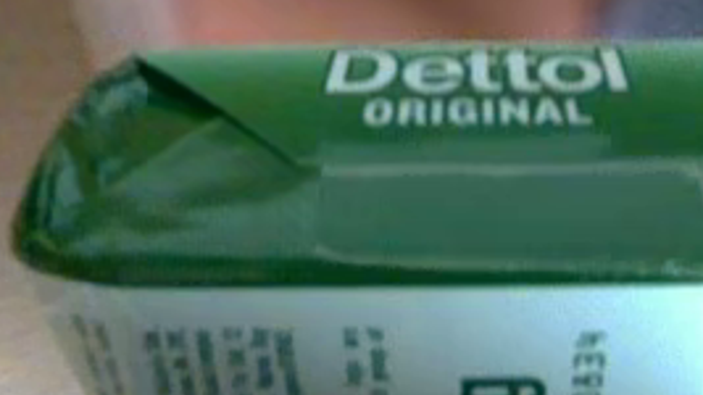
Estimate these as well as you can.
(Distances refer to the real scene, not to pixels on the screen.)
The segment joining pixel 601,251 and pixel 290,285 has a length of 0.018 meters.
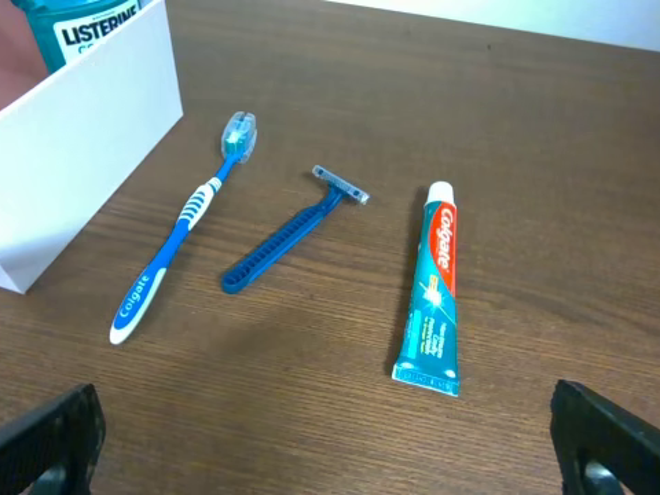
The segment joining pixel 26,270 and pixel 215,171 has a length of 0.138 meters.
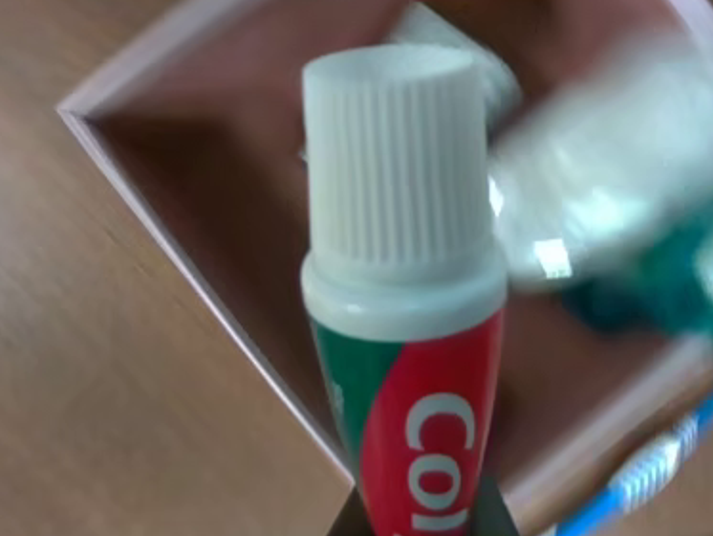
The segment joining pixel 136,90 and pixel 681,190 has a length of 0.177 meters.
